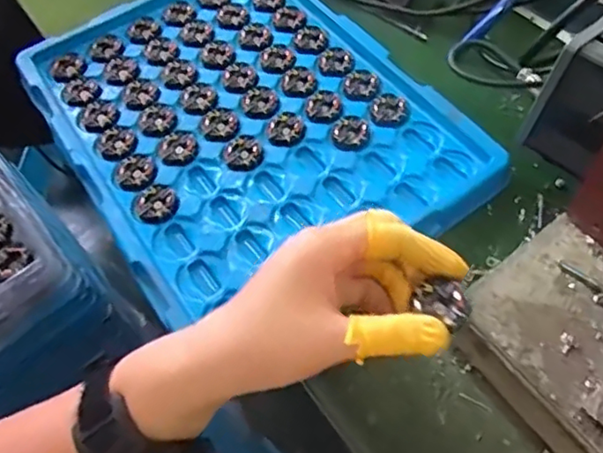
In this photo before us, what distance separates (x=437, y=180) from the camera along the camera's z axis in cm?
45.0

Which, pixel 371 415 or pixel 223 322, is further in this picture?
pixel 371 415

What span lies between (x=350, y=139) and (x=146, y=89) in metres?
0.193

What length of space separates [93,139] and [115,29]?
135 mm

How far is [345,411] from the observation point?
0.372m

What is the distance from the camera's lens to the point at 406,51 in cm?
54.7

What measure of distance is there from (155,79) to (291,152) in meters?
0.154

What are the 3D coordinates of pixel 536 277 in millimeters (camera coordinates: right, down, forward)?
(143, 31, 352)

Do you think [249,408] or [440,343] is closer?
[440,343]

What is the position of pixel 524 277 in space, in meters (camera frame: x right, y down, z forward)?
(0.135, 0.031, 0.354)

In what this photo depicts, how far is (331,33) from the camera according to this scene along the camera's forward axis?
54.1 centimetres

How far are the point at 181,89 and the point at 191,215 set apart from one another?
0.437 ft

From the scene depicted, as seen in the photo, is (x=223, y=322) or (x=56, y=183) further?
(x=56, y=183)

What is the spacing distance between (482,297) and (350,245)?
0.356 ft

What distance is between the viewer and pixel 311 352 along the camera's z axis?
0.291m

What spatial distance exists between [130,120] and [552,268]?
1.181 ft

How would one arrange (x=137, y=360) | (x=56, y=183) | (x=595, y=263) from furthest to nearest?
(x=56, y=183)
(x=595, y=263)
(x=137, y=360)

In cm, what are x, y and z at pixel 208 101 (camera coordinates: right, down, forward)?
(-8.0, -10.8, 51.4)

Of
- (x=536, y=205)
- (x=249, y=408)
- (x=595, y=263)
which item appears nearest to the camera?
(x=595, y=263)

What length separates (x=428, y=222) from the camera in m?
0.421

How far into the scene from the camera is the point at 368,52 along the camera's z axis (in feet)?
1.708

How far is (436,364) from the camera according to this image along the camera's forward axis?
0.380 metres

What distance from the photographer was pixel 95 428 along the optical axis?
1.007 ft
